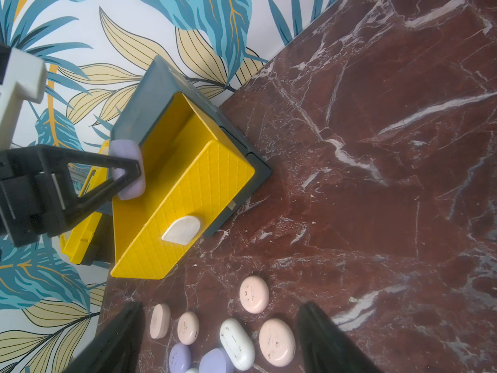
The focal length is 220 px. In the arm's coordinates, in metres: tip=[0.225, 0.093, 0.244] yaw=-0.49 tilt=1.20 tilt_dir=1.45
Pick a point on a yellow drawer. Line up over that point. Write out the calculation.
Yellow drawer: pixel (197, 170)
Spot straight below the gripper: (368, 332)
Error right in the picture: about -0.057 m
Error up in the picture: about 0.122 m
Picture right, in the arm's axes = (cos(yaw), sin(yaw)) = (cos(-0.49), sin(-0.49)) = (0.882, -0.471)
Picture up, in the arm's axes = (-sin(yaw), cos(yaw)) = (0.471, 0.882)
Move = error right * picture right + error up * picture up = -0.057 * (0.882, -0.471) + 0.122 * (0.471, 0.882) = (0.007, 0.134) m
Goal = tip + move = (0.225, 0.093) + (0.007, 0.134) = (0.232, 0.227) m
Distance to move = sqrt(0.007^2 + 0.134^2) = 0.134 m
Lined up before moving (within 0.02 m)? 0.134 >= 0.02, so no
